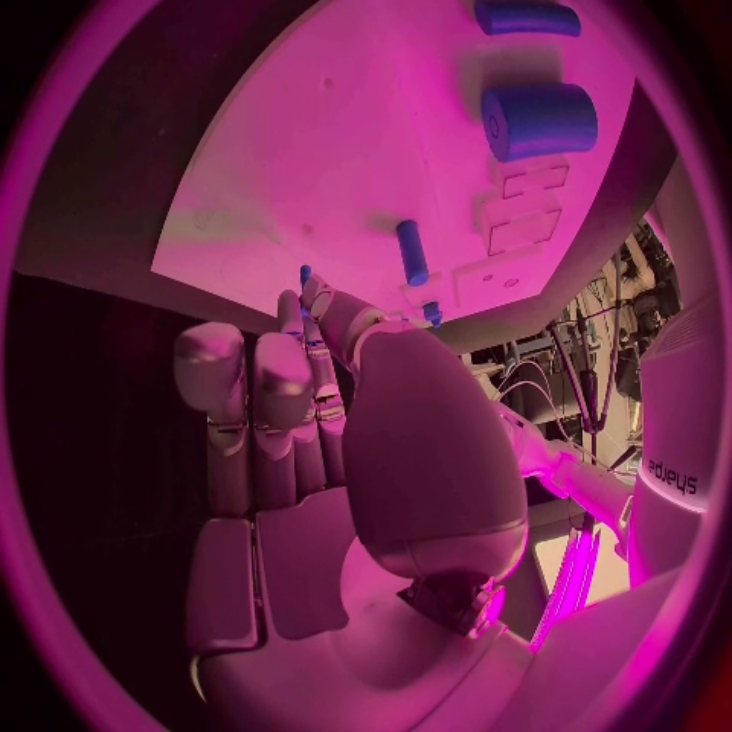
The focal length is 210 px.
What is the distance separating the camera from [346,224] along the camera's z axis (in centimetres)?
14.5

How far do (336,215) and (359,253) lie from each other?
0.155 ft

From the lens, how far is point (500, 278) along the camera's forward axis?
8.71 inches

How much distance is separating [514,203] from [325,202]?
140 mm

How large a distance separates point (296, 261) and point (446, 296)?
201 millimetres

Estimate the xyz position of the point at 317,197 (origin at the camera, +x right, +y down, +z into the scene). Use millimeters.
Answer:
(-28, -91, 119)

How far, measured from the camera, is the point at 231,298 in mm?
202

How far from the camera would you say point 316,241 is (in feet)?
0.515

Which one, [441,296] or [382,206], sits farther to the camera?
[441,296]

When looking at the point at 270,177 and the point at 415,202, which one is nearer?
the point at 270,177

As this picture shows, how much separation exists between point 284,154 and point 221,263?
108mm

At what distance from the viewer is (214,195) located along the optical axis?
0.095m

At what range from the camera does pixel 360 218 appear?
0.464ft

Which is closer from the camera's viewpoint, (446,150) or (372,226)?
(446,150)

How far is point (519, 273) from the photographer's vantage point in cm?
21.2

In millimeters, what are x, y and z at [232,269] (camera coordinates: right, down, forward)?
(-121, -73, 164)

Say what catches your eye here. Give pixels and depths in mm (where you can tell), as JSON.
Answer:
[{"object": "large cylinder", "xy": [542, 119]}, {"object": "lone peg", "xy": [412, 250], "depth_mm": 130}]

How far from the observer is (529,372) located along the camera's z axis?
4.104ft
